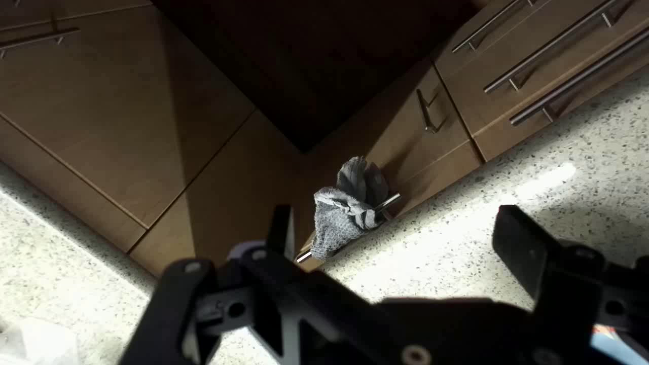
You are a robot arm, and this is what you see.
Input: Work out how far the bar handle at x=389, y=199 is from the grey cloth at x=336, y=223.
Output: 84 mm
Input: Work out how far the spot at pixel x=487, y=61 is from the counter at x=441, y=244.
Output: 407 mm
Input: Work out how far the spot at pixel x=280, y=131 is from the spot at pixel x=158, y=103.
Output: 453 mm
